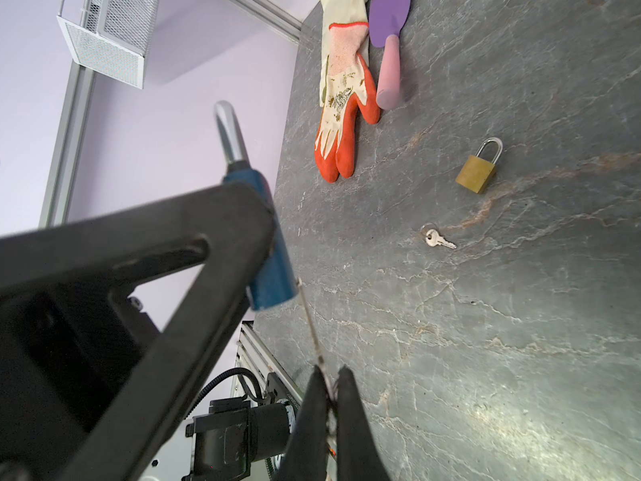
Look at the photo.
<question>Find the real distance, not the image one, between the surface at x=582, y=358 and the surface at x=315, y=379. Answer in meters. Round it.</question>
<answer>0.18 m</answer>
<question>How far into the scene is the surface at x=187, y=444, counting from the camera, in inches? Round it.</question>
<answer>13 in</answer>
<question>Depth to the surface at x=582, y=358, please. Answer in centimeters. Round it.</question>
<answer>16 cm</answer>
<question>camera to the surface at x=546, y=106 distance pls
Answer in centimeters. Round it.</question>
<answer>19 cm</answer>
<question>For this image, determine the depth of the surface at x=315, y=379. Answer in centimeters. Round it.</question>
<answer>9 cm</answer>
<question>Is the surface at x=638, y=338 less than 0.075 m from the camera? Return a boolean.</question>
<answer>False</answer>
